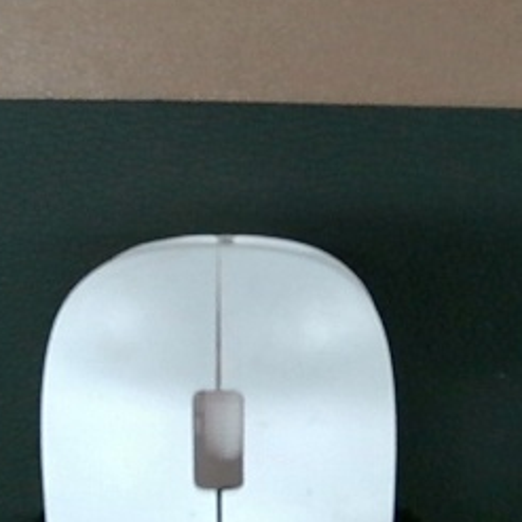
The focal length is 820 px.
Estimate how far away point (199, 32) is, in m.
0.158
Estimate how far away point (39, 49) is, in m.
0.159
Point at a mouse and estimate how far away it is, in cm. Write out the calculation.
Pixel: (218, 377)
Endpoints: (45, 500), (394, 500)
Apparent size = 394 - 45 = 349 px
True size: about 5.5 cm
Distance from the camera = focal length * true size / apparent size = 820 * 5.5 / 349 = 12.9 cm
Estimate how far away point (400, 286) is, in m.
0.160
